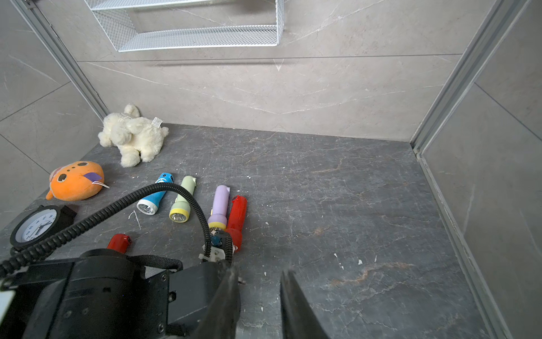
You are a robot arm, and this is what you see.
Between point [131, 253] and point [249, 147], the one more in the foreground is point [131, 253].
Along the camera's viewing axis, point [392, 109] is 21.7 inches out.
From the lens, point [170, 87] is about 26.1 inches away.
The real-world distance between point [62, 149] and point [397, 317] is approximately 42.3 inches.
Looking through the camera, point [62, 149] is about 27.3 inches away.
The depth of point [397, 317] is 12.9 inches.
Point [280, 240] and point [249, 147] sit about 12.2 inches from each other.
The z-distance from the camera to point [280, 240] is 16.9 inches.
